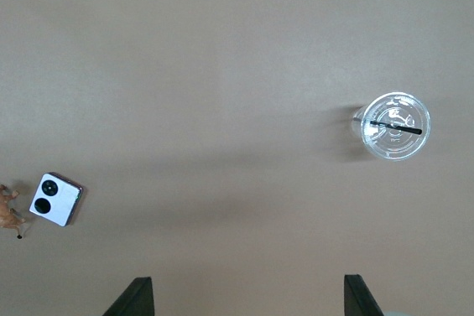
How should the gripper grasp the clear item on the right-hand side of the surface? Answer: Gently, to avoid crushing it.
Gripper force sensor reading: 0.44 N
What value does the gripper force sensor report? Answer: The gripper force sensor reports 0.44 N.
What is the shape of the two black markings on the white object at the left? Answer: The two black markings are round.
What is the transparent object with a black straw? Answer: A plastic cup with a lid.
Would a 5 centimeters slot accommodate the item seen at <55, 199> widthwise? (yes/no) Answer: No.
